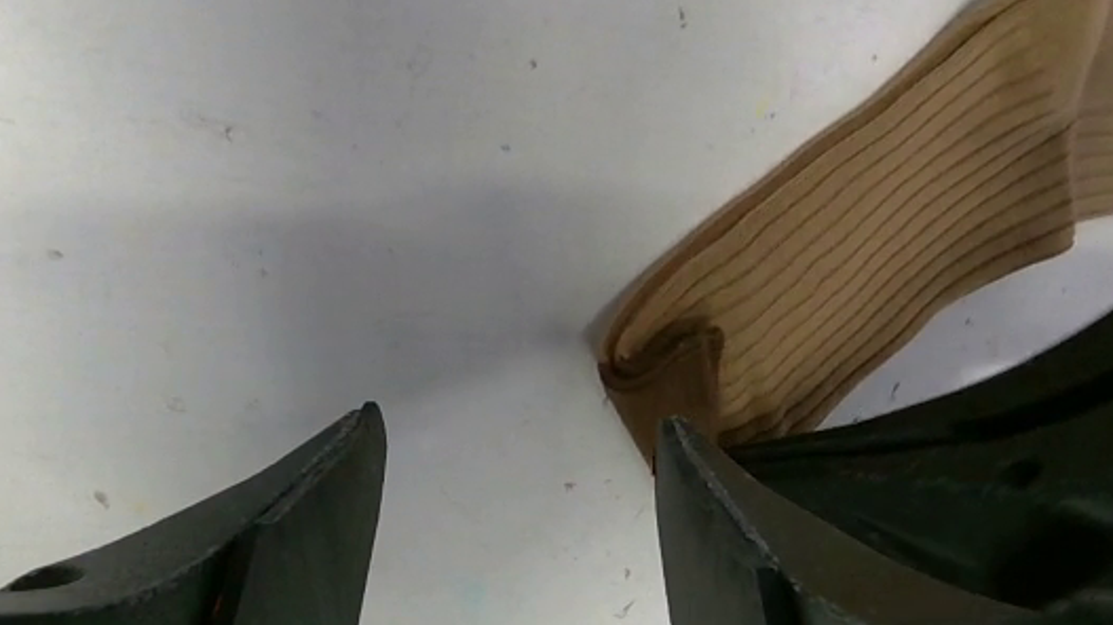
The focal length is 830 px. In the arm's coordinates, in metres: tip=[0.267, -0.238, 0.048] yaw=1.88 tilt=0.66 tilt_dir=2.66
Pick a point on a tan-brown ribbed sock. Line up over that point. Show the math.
Tan-brown ribbed sock: pixel (1071, 102)
Spot straight below the gripper: (436, 346)
Error right in the image ≈ 0.181 m
Error up in the image ≈ 0.044 m
Image right, in the arm's axes = (cos(yaw), sin(yaw)) = (cos(1.88), sin(1.88)) = (-0.304, 0.953)
Image up, in the arm's axes = (-sin(yaw), cos(yaw)) = (-0.953, -0.304)
Move = error right · image right + error up · image up = 0.181 · (-0.304, 0.953) + 0.044 · (-0.953, -0.304) = (-0.097, 0.159) m
New position = tip + move = (0.267, -0.238) + (-0.097, 0.159) = (0.170, -0.079) m
Distance to move = √((-0.097)² + 0.159²) = 0.186 m
Lined up before moving (within 0.02 m)? 0.186 ≥ 0.02, so no
